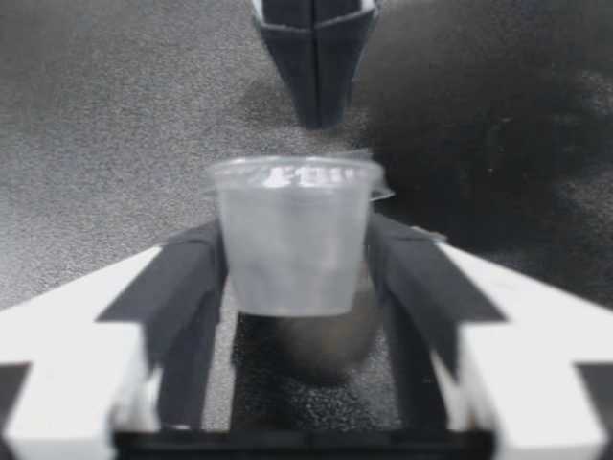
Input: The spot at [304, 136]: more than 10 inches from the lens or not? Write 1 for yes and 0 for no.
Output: 0
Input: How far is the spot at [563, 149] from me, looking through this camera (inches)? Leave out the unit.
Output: 5.8
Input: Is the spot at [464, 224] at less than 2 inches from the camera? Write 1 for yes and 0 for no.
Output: 0
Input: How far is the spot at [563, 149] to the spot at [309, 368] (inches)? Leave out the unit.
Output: 3.2
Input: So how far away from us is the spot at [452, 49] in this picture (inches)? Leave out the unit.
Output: 6.6
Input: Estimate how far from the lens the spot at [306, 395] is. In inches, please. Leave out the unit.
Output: 5.6
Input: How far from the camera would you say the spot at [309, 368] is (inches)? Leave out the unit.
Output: 5.7
